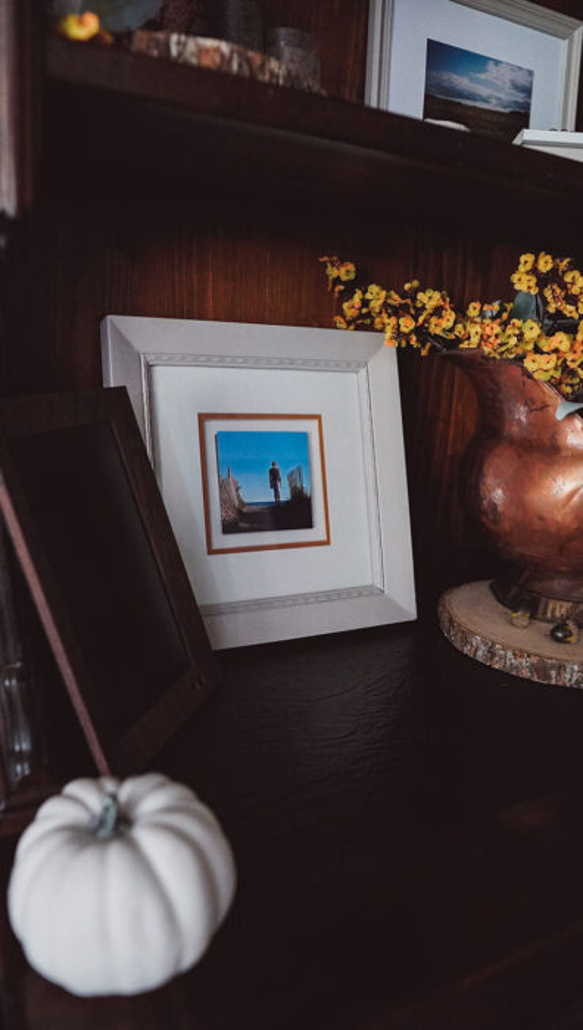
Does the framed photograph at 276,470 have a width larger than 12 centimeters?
yes
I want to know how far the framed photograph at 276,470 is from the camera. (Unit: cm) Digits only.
76.5
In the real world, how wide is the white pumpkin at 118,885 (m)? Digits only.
0.122
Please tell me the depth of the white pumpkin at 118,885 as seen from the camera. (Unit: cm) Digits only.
42.2
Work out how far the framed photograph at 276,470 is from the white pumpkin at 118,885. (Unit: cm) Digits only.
42.0
